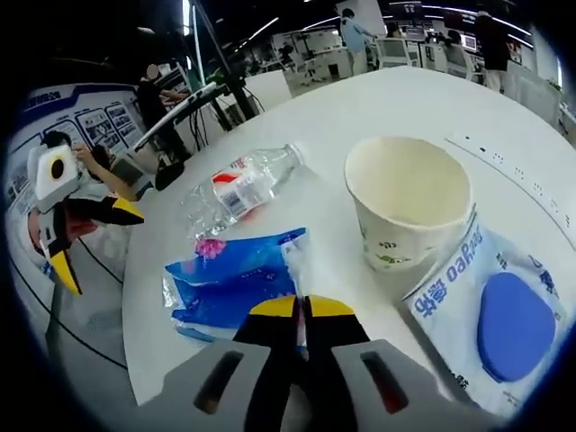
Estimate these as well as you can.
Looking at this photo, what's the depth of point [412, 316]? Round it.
I'd estimate 4 in.
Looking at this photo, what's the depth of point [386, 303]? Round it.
I'd estimate 4 in.
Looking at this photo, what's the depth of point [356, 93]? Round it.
I'd estimate 16 in.
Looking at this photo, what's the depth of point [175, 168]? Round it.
I'd estimate 16 in.
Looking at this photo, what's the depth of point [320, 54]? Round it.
I'd estimate 135 in.
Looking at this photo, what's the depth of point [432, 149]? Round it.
I'd estimate 3 in.
